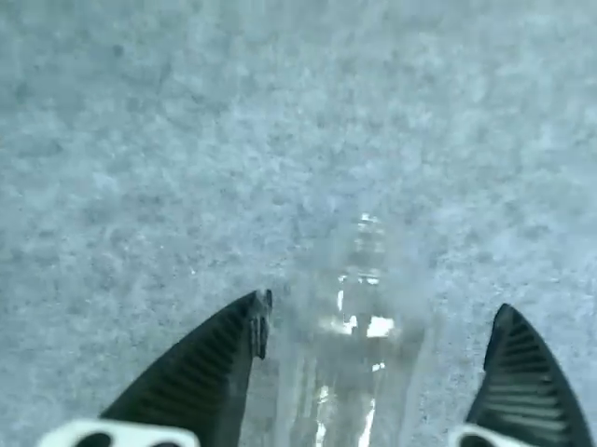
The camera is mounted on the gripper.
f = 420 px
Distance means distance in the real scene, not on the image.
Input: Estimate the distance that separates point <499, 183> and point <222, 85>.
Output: ~87mm
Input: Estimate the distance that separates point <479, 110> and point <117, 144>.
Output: ~106mm
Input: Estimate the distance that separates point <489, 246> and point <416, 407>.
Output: ~68mm
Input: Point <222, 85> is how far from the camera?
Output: ~119mm
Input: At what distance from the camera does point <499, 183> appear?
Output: ~128mm
